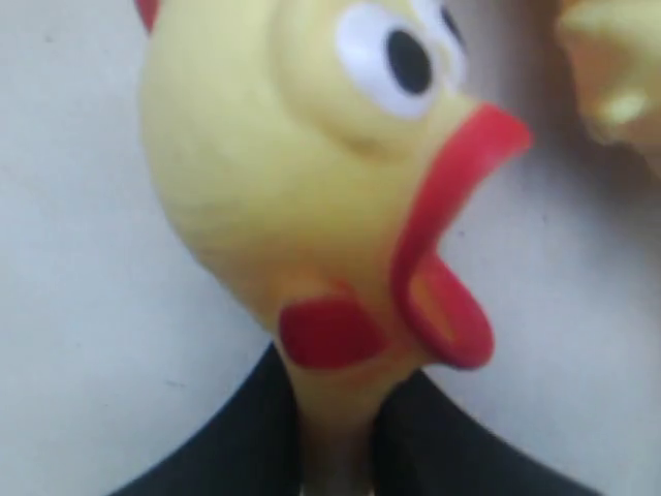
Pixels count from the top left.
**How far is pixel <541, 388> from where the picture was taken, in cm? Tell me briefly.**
Roughly 16 centimeters from the viewpoint.

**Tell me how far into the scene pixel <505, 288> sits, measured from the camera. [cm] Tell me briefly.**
Depth: 14 centimeters.

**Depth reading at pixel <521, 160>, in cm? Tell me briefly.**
Depth: 12 centimeters.

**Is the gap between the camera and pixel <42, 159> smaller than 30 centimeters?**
Yes.

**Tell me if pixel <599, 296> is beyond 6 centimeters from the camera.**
Yes.

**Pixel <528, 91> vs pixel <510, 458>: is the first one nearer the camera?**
No.

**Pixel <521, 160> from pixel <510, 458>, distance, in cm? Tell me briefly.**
Around 8 centimeters.

